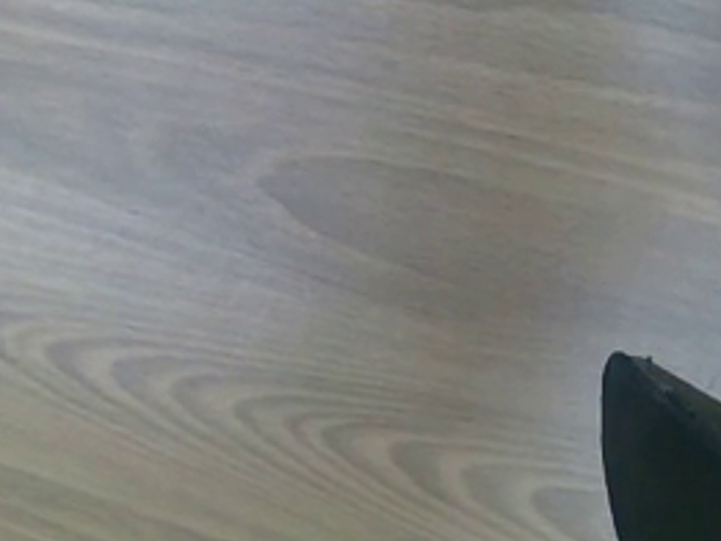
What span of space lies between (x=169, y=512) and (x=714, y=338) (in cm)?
16.8

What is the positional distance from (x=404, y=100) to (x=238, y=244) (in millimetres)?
62

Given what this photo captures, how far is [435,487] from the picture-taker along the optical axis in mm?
316

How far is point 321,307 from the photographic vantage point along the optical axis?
309 millimetres

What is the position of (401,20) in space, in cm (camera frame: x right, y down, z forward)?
(1.1, -6.5, 28.5)

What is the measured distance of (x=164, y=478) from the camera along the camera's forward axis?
0.332m

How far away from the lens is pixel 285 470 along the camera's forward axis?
32.4cm

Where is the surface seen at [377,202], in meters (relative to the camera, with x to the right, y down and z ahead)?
(0.004, -0.018, 0.298)

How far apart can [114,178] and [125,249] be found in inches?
0.84

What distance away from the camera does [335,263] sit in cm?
30.5

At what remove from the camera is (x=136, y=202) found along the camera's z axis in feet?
1.022

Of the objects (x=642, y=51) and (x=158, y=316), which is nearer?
(x=642, y=51)

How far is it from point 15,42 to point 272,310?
106 millimetres

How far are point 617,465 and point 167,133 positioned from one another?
0.193 m

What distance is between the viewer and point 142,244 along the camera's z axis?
1.032 ft

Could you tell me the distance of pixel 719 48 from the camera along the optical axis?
27.2cm

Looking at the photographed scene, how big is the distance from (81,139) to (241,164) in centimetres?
4.8

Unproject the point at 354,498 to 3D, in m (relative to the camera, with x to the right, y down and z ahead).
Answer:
(-0.002, 0.067, 0.322)

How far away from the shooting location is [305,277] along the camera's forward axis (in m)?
0.308

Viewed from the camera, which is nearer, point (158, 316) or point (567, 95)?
point (567, 95)
